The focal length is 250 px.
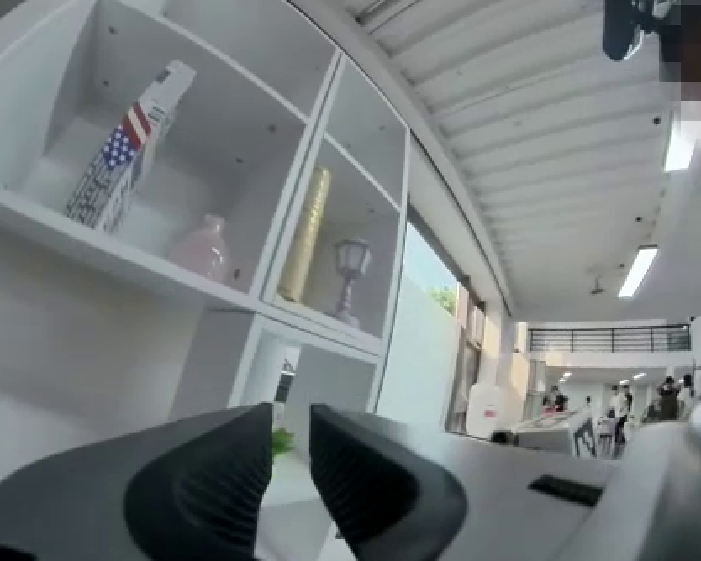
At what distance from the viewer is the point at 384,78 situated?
124.0cm

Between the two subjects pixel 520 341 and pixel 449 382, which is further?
pixel 520 341

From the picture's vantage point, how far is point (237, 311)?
298mm

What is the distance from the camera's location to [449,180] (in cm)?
195.6

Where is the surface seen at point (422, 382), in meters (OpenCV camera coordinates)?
(0.675, 0.906, 2.243)

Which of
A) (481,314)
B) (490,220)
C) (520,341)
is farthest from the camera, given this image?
(520,341)

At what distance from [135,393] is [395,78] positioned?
1828 mm

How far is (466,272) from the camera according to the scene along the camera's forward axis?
10.620 ft

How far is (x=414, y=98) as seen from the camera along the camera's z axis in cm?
144.4

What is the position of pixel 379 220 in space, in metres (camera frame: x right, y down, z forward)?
(0.069, -0.139, 0.599)

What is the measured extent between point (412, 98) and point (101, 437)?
2.031 meters

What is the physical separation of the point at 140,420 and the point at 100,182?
0.480 meters

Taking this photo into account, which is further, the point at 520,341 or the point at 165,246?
the point at 520,341

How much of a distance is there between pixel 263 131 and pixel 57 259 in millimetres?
458

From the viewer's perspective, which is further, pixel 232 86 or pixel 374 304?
pixel 374 304

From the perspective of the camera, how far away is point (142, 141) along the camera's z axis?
0.189 m

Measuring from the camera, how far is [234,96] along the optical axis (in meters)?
0.326

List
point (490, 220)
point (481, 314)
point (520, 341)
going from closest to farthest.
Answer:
point (490, 220), point (481, 314), point (520, 341)

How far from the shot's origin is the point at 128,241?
13.38 inches

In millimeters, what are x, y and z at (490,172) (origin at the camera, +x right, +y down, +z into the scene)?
(1217, -904, 2046)

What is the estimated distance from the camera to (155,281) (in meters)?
0.249

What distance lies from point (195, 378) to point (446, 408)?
10.121 feet
